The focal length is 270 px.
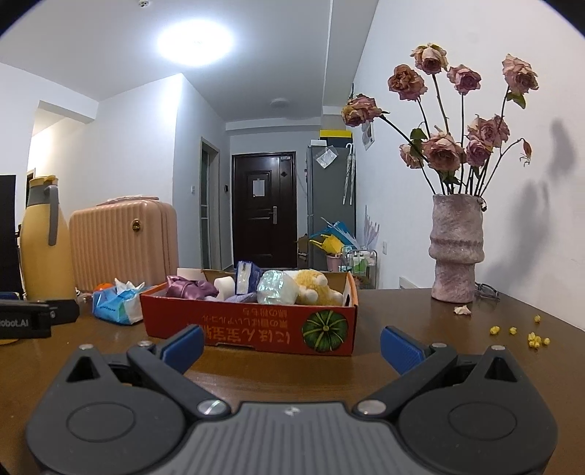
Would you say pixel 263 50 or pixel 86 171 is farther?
pixel 86 171

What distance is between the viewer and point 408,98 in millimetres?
427

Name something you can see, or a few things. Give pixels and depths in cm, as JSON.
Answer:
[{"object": "red cardboard box", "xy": [252, 325], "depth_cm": 35.3}, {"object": "white roll", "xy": [224, 285], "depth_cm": 53.6}, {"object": "small blue carton", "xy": [244, 277], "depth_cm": 41.9}, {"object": "yellow plush toy", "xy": [314, 287], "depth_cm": 43.0}, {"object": "blue tissue pack", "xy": [119, 305], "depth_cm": 43.4}, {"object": "purple satin cloth", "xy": [190, 287], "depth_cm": 42.0}]

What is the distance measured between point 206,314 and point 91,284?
457mm

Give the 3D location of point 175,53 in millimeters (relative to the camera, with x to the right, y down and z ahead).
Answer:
(-1228, -2189, 2011)

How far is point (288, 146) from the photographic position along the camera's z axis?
4.636 meters

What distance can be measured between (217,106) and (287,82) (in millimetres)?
1255

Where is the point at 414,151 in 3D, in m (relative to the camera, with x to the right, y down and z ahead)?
(0.247, -0.227, 0.483)

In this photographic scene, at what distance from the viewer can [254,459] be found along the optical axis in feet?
0.131

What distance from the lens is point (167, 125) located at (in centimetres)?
253.6

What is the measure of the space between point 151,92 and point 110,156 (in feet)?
3.067

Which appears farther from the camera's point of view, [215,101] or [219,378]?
[215,101]

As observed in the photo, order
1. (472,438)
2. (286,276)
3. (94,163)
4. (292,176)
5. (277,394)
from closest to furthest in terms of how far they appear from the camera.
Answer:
(472,438) < (277,394) < (286,276) < (94,163) < (292,176)

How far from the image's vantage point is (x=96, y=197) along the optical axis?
2.666 meters

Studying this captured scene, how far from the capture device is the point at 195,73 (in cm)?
252.4

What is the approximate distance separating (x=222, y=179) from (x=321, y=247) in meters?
2.469

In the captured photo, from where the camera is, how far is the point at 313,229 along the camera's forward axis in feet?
10.324

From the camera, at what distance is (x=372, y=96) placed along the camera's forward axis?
191.5 cm
